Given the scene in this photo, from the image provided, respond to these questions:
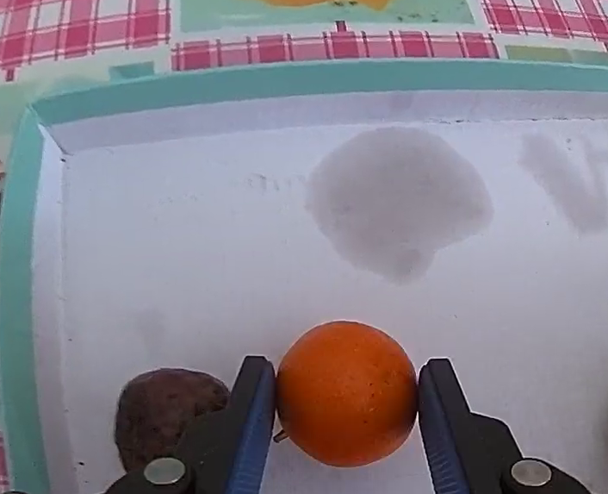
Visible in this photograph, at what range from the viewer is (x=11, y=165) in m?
0.125

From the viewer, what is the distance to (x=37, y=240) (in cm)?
13.6

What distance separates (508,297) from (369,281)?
0.046 meters

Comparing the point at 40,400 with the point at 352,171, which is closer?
the point at 40,400

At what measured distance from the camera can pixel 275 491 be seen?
13.7 cm

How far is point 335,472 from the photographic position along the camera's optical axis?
140 millimetres

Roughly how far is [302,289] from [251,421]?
0.216ft

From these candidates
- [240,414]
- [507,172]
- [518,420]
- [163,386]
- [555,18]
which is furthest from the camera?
[555,18]

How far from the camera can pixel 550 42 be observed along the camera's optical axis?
19.1 cm

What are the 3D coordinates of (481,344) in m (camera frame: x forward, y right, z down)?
(0.155, 0.055, 0.030)

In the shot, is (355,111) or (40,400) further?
(355,111)

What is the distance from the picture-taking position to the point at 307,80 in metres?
0.150

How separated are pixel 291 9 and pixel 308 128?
0.052 metres

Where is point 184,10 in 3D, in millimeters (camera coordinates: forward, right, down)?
(177, -45, -86)

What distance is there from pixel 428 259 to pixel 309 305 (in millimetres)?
40

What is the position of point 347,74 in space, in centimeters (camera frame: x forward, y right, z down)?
(15.2, 1.3, -5.1)

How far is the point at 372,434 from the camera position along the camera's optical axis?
0.110m

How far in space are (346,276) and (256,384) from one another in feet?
0.201

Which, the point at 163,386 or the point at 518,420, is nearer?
the point at 163,386

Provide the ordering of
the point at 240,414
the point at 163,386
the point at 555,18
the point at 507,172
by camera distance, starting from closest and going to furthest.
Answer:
the point at 240,414, the point at 163,386, the point at 507,172, the point at 555,18

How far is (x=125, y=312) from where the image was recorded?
0.483 feet

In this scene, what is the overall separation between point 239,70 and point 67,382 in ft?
0.334

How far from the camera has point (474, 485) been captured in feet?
0.238
